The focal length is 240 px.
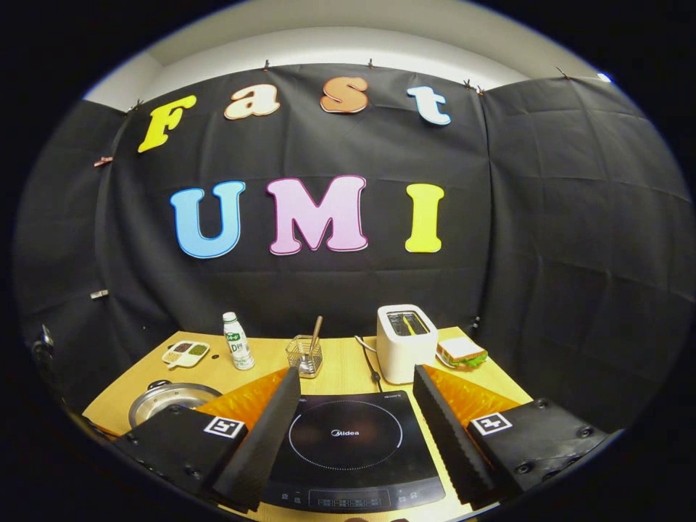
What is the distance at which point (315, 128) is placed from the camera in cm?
81.1

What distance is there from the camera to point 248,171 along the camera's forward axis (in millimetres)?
804

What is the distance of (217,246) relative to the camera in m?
0.837

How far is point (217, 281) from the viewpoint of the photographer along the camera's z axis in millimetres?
874

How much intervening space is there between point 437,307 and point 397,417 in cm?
73.2

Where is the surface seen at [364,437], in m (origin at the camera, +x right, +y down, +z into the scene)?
(0.026, 0.368, 0.307)

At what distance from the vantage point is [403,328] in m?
0.567

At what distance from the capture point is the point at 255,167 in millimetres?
806

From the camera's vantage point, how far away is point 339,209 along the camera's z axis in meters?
0.883

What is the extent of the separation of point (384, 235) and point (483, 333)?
0.785 metres

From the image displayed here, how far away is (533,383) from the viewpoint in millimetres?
645

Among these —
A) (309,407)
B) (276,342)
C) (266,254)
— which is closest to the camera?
(309,407)

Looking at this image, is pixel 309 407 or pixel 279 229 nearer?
pixel 309 407

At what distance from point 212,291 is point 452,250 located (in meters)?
1.081

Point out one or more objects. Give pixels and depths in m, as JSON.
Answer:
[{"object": "toaster", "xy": [405, 342], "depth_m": 0.496}, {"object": "sandwich", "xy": [462, 351], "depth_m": 0.569}]

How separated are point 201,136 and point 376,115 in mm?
784

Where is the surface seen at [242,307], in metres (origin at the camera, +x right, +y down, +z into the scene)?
(-0.457, 0.226, 0.912)
